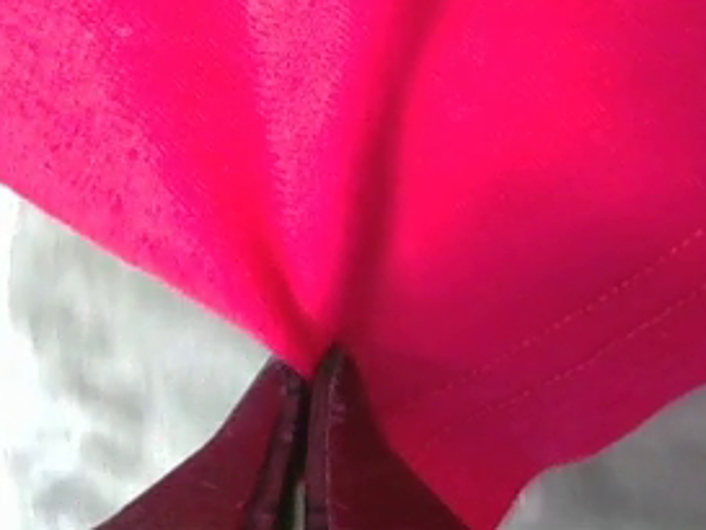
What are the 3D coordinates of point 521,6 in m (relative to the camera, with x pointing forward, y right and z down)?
(0.118, 0.020, -0.030)

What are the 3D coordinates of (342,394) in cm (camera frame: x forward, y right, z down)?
(12.3, -0.1, 1.5)

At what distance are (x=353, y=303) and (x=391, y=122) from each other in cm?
2.7

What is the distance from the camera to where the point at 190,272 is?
14.3 cm

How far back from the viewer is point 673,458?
0.505ft

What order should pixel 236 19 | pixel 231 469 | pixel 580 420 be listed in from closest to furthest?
pixel 231 469, pixel 236 19, pixel 580 420

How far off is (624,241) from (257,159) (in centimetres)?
4.9

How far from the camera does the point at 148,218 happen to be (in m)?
0.139

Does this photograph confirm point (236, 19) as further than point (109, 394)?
No

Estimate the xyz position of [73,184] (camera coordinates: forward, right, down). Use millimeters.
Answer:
(140, -39, -11)

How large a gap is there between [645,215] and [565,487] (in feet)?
0.167

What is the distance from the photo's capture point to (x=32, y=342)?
159mm

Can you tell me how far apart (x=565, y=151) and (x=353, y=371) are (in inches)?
1.54

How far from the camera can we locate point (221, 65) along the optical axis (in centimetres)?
12.7

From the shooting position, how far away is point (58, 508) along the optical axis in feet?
0.589

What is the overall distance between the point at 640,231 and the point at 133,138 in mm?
67

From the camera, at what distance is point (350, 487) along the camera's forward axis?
0.303 ft

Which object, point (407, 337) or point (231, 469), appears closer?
point (231, 469)

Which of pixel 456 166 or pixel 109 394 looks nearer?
pixel 456 166

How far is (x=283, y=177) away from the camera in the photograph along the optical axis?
0.432 feet

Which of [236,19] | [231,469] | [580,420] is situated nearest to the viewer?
[231,469]

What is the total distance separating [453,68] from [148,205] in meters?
0.046

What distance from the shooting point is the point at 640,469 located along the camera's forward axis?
15.6 cm
